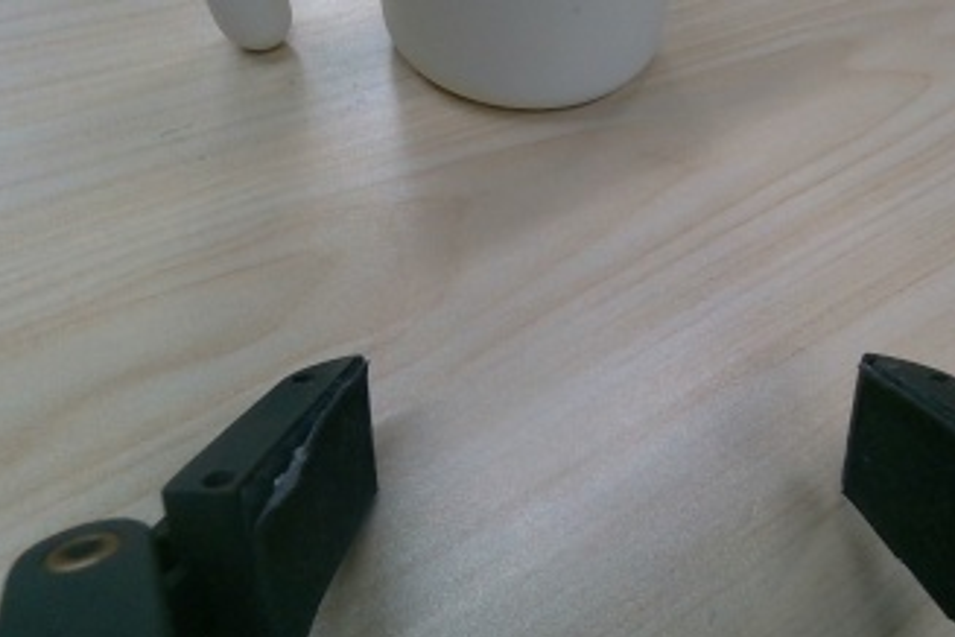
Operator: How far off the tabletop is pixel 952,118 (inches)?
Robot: 0.0
